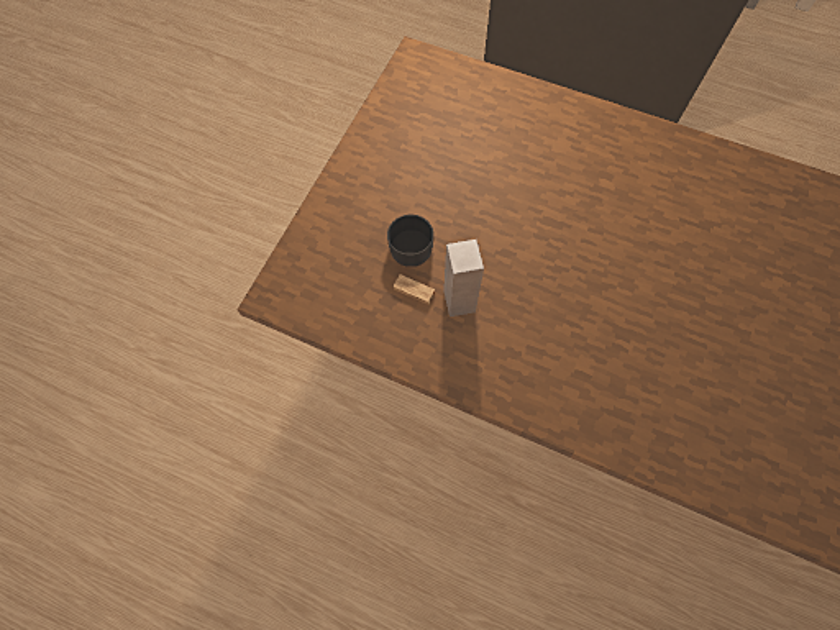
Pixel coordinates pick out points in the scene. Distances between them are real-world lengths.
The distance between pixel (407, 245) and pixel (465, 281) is 8.5 inches.
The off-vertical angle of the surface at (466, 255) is 90°.
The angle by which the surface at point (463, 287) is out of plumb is 0°.
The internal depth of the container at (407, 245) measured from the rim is 1.9 inches.
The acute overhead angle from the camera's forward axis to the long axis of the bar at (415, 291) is 61°.
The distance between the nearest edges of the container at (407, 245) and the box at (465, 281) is 2.5 inches.
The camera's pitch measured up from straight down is 22°.
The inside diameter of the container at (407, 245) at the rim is 3.1 inches.
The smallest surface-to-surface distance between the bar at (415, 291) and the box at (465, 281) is 0.7 inches.
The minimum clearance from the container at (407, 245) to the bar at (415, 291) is 0.9 inches.
